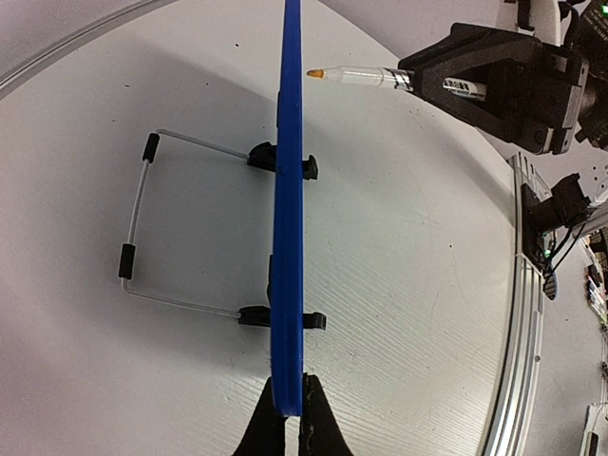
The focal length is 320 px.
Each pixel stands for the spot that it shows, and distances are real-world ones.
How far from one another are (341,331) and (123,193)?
233 mm

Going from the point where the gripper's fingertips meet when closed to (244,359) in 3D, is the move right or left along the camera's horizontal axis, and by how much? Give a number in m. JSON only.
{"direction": "left", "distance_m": 0.042}

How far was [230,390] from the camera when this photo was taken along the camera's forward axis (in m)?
0.227

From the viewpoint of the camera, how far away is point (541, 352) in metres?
0.402

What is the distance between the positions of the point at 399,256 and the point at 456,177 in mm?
220

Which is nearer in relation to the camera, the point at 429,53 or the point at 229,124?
the point at 429,53

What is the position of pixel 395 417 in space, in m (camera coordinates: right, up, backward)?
(0.099, -0.194, -0.271)

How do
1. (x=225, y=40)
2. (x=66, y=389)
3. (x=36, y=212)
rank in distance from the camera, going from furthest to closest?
1. (x=225, y=40)
2. (x=36, y=212)
3. (x=66, y=389)

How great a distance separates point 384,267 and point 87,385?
30.3cm

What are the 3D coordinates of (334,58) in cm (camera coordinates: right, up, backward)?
(6.3, 26.4, -47.4)

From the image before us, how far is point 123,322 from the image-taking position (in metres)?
0.215

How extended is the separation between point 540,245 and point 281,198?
0.643 m

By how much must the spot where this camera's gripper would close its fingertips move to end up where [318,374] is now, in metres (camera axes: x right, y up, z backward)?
(0.020, -0.082, -0.168)

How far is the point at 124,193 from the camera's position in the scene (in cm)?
25.5

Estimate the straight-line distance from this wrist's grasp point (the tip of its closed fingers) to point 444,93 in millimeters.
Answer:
147

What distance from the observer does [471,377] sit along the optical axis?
331 mm

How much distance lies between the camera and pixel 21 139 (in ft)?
0.738

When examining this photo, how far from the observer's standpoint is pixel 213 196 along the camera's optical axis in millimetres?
290

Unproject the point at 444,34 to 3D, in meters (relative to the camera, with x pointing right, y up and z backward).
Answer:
(0.294, 0.372, -0.522)

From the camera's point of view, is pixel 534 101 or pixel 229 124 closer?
pixel 534 101

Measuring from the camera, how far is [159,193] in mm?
268

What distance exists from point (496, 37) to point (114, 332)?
1.028 ft

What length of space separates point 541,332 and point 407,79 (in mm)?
517

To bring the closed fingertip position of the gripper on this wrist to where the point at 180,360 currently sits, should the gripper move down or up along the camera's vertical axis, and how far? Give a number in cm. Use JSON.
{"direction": "down", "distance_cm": 5.4}

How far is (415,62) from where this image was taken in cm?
14.5

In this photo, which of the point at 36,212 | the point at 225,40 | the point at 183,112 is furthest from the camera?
the point at 225,40

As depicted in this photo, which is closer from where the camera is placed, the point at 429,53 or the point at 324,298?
the point at 429,53
